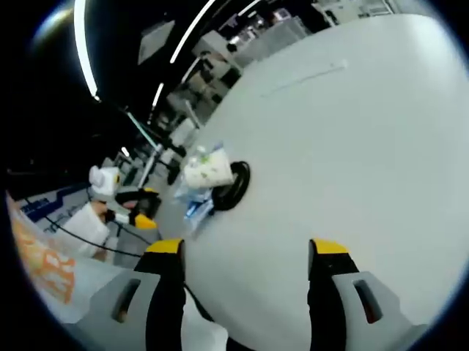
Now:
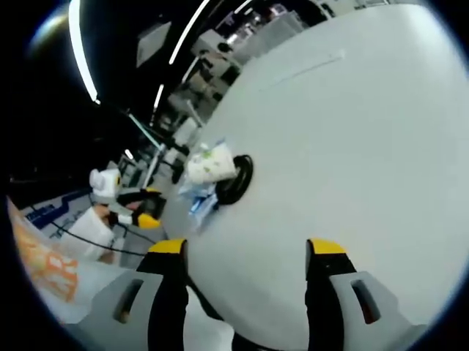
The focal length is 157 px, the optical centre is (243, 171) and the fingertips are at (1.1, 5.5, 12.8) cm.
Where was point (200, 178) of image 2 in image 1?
[197, 182]
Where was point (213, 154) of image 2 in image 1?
[210, 160]
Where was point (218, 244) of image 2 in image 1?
[214, 249]
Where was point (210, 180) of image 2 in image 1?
[207, 185]
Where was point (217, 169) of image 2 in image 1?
[214, 175]
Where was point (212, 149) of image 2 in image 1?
[209, 154]
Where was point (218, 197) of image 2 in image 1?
[214, 202]
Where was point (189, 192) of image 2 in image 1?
[185, 196]
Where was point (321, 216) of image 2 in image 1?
[319, 223]
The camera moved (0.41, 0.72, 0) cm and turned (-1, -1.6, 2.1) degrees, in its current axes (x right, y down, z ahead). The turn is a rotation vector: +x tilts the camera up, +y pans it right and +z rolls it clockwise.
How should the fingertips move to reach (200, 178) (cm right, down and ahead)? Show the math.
Match in image 1: (197, 182)
Lens distortion: small
With the camera's turn undone = (197, 182) rotated by (1, 1.6, -2.1) degrees = (202, 181)
Disparity in y = 181 - 178 = 3 px, too small to triangulate
Depth by eye ≈ 28.1 cm
Right of the camera ≈ -7.9 cm
Down from the camera ≈ 1.3 cm
Offset = (right, down, depth) - fingertips = (-7.9, 1.3, 28.1) - (1.1, 5.5, 12.8) = (-9.0, -4.2, 15.3) cm
Between the fingers? no
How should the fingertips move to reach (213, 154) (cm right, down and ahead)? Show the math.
Match in image 1: (210, 160)
Lens distortion: small
With the camera's turn undone = (210, 160) rotated by (1, 1.6, -2.1) degrees = (214, 158)
Disparity in y = 158 - 154 = 4 px, too small to triangulate
Depth by eye ≈ 27.8 cm
Right of the camera = (x - centre x) * depth / focal length = (213 - 243) * 27.8 / 157 = -5.3 cm
Down from the camera = (y - centre y) * depth / focal length = (154 - 171) * 27.8 / 157 = -3.0 cm
Offset = (right, down, depth) - fingertips = (-5.3, -3.0, 27.8) - (1.1, 5.5, 12.8) = (-6.4, -8.5, 15.0) cm
Between the fingers? no
